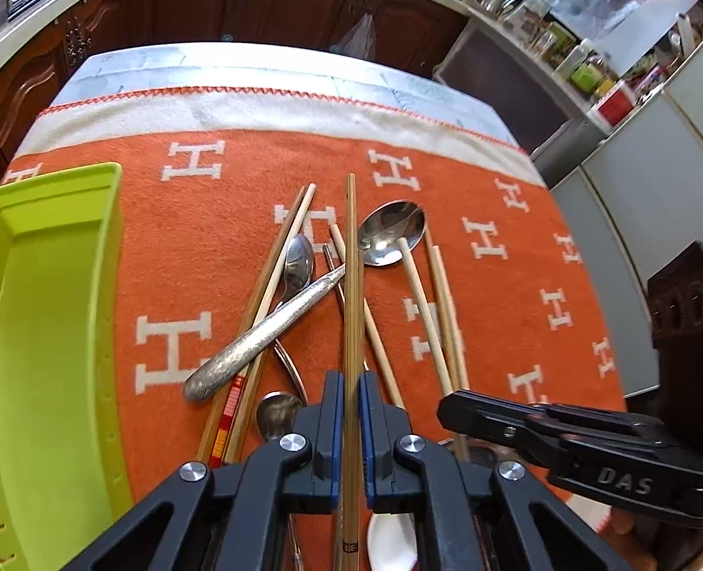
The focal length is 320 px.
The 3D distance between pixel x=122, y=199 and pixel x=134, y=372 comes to 0.124 meters.
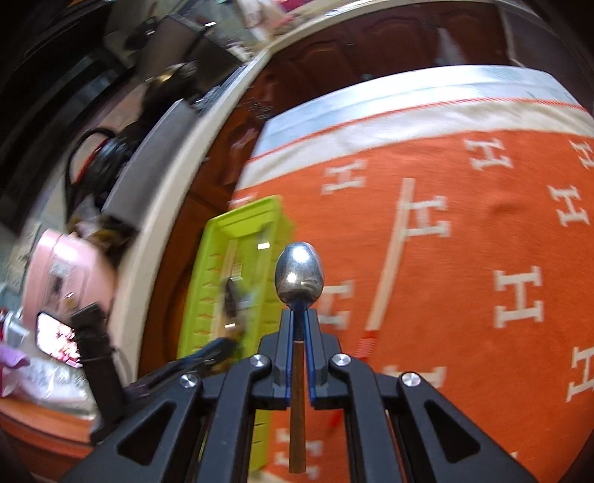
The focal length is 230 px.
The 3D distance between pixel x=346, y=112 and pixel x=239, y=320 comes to 0.341 meters.
